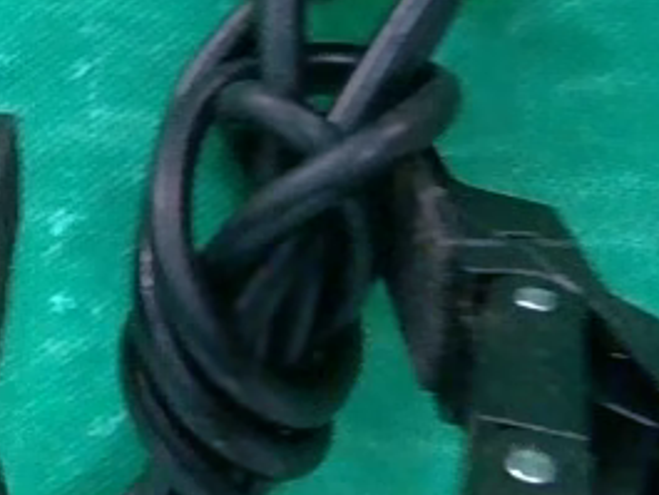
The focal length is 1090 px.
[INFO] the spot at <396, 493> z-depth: 213 mm
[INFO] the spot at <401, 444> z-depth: 210 mm
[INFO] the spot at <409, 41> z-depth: 145 mm
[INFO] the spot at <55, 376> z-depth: 199 mm
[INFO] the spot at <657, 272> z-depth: 199 mm
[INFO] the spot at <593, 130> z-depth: 193 mm
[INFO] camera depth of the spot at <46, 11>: 183 mm
